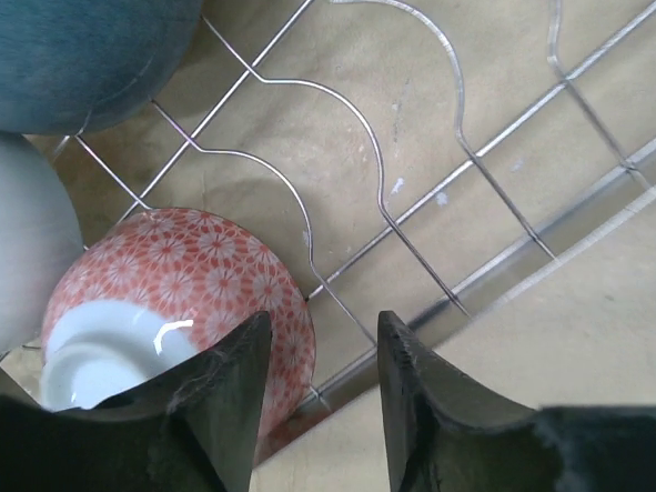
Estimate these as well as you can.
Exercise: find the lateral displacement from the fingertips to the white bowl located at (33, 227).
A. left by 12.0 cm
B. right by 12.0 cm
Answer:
A. left by 12.0 cm
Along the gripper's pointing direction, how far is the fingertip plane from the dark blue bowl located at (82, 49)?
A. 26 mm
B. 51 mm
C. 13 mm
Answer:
B. 51 mm
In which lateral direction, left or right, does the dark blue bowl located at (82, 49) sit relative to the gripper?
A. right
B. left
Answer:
B. left
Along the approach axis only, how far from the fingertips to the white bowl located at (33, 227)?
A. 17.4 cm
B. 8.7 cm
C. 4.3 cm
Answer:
C. 4.3 cm
